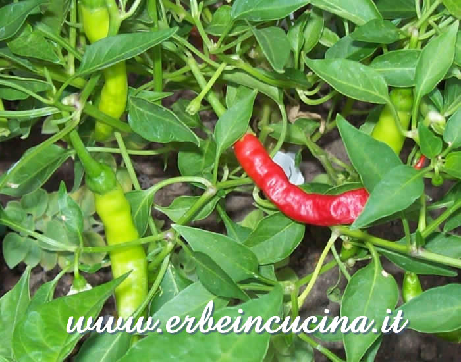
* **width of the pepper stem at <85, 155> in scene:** 6 millimeters.
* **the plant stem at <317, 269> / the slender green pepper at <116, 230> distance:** 105 millimeters.
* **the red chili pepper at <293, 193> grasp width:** 16 millimeters.
